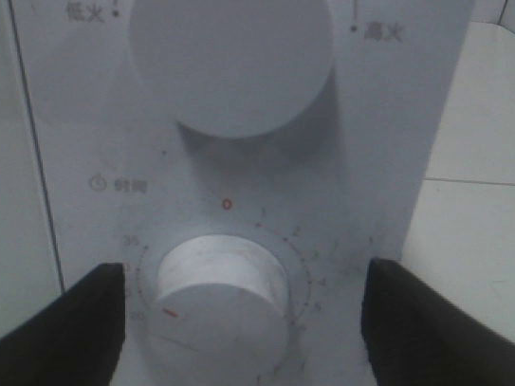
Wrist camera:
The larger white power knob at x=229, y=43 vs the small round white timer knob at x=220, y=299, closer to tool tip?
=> the small round white timer knob
